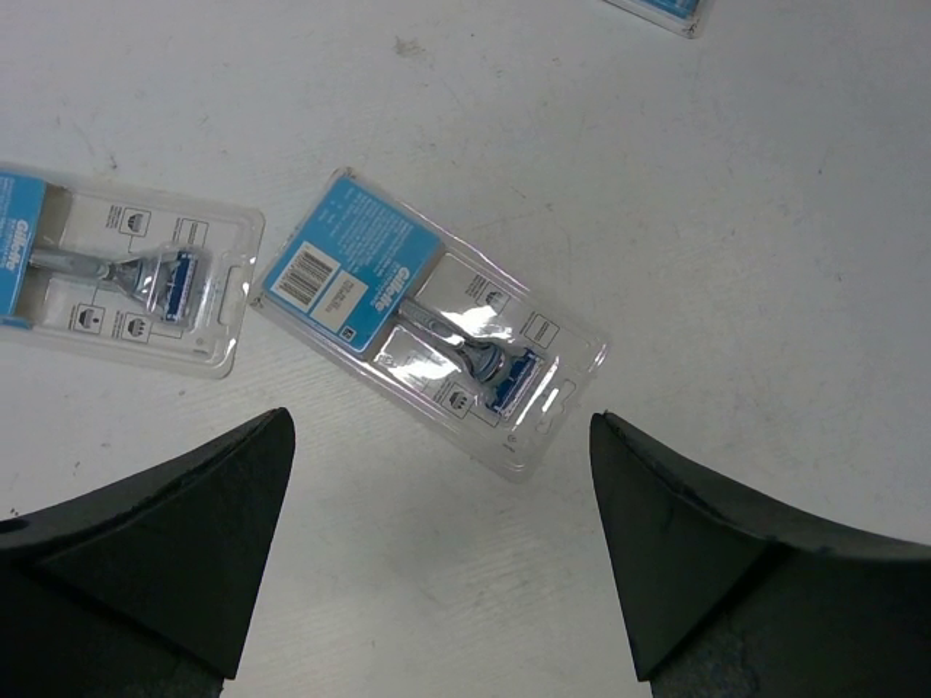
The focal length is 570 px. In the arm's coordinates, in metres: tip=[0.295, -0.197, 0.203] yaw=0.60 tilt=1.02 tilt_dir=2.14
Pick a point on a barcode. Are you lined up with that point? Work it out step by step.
Barcode: pixel (309, 272)
Going straight down, the gripper lands at: (442, 428)
Offset right in the picture: about -0.076 m
Offset up in the picture: about 0.084 m
Picture right, in the arm's axes = (cos(yaw), sin(yaw)) = (cos(0.60), sin(0.60)) = (0.825, 0.565)
Picture up, in the arm's axes = (-sin(yaw), cos(yaw)) = (-0.565, 0.825)
Move = offset right * picture right + offset up * picture up = -0.076 * (0.825, 0.565) + 0.084 * (-0.565, 0.825) = (-0.110, 0.026) m
Target = tip + move = (0.295, -0.197) + (-0.110, 0.026) = (0.185, -0.171) m
Length of the move = sqrt((-0.110)^2 + 0.026^2) = 0.113 m
Lined up (within 0.02 m)? 0.113 >= 0.02, so no
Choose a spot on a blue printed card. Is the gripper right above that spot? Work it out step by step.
Blue printed card: pixel (344, 272)
Going straight down, the gripper lands at: (442, 428)
Offset right in the picture: about -0.056 m
Offset up in the picture: about 0.084 m
Picture right, in the arm's axes = (cos(yaw), sin(yaw)) = (cos(0.60), sin(0.60)) = (0.825, 0.565)
Picture up, in the arm's axes = (-sin(yaw), cos(yaw)) = (-0.565, 0.825)
Move = offset right * picture right + offset up * picture up = -0.056 * (0.825, 0.565) + 0.084 * (-0.565, 0.825) = (-0.094, 0.038) m
Target = tip + move = (0.295, -0.197) + (-0.094, 0.038) = (0.201, -0.159) m
Length of the move = sqrt((-0.094)^2 + 0.038^2) = 0.101 m
Lined up (within 0.02 m)? 0.101 >= 0.02, so no
